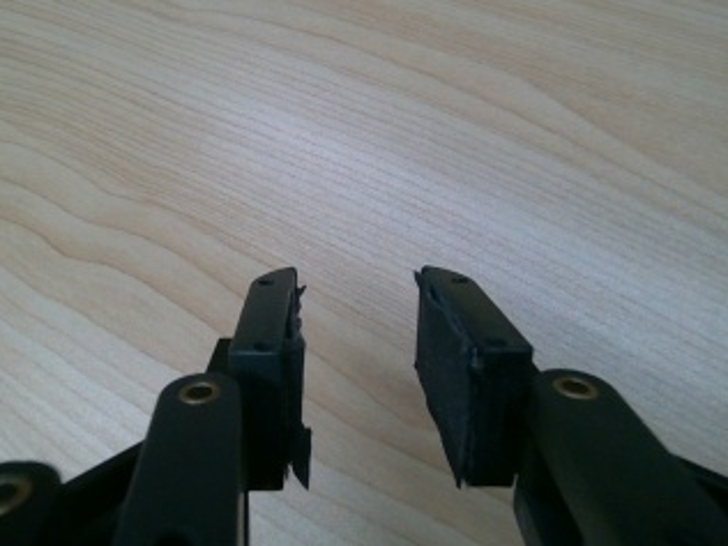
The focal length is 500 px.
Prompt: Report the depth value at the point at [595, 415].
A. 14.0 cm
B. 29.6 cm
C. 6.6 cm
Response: C

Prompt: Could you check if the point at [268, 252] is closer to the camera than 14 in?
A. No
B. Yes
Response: B

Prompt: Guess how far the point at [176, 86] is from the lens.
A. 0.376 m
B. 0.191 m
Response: B

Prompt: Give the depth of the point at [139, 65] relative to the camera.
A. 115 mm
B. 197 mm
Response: B

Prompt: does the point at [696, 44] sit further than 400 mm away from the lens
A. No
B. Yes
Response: A

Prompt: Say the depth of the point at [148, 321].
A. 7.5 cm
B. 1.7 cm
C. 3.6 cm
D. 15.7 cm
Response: D

